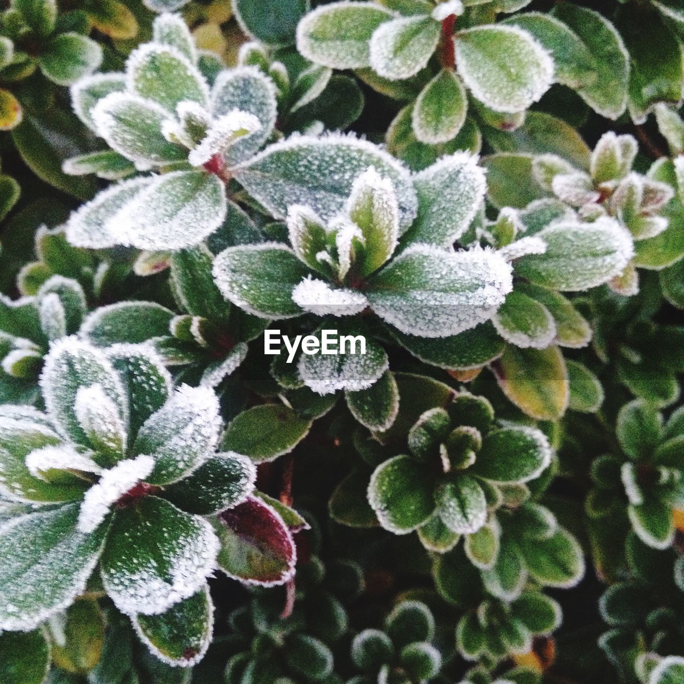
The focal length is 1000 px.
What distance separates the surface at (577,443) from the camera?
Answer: 7.2 inches or so.
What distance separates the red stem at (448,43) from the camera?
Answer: 6.0 inches or so.
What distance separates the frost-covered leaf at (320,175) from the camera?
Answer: 5.3 inches or so.
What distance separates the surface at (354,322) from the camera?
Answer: 5.3 inches or so.
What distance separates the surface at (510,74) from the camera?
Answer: 5.7 inches or so.
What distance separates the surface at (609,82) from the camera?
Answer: 6.3 inches or so.
